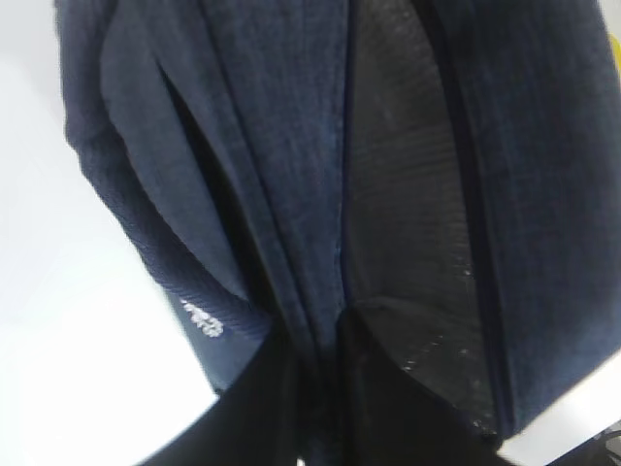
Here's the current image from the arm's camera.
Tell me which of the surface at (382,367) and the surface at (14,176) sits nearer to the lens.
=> The surface at (382,367).
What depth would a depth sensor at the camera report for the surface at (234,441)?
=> 2.6 inches.
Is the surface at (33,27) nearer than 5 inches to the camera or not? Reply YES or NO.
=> NO.
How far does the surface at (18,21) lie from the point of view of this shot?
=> 11.4 inches.
